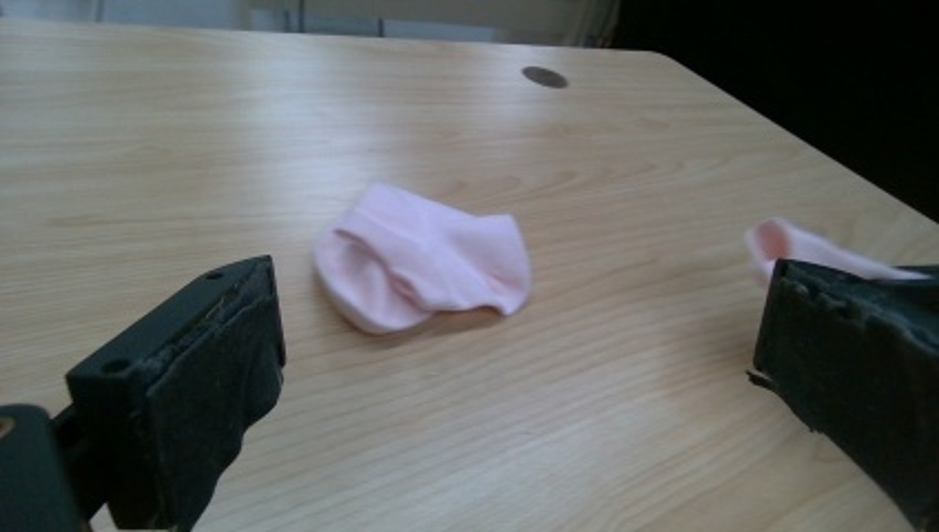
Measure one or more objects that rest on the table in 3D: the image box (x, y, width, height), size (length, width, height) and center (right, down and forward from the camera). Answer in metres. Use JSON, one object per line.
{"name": "pink cloth", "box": [314, 184, 218, 151], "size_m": [0.097, 0.081, 0.026], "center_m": [-0.025, -0.008, 0.239]}

